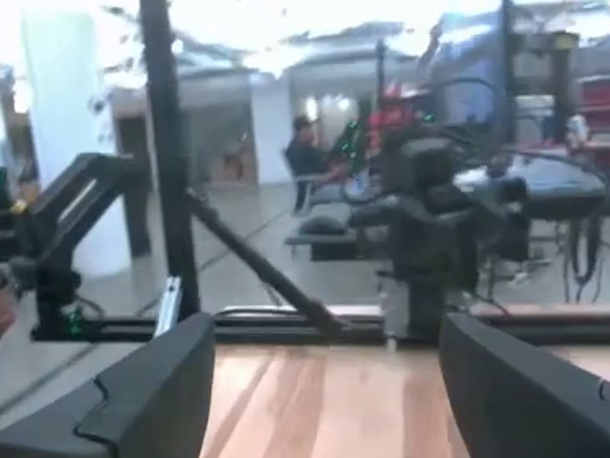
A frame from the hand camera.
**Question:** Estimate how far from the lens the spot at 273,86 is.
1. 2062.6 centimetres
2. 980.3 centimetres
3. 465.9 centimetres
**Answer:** 3

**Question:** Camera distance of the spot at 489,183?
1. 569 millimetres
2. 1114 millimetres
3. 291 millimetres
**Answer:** 1

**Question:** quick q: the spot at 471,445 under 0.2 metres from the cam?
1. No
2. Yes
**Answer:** 2

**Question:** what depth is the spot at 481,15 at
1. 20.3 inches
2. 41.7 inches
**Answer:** 2

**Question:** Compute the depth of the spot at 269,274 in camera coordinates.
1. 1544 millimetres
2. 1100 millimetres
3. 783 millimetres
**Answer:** 3

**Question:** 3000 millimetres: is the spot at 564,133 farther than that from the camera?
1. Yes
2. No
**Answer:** 2

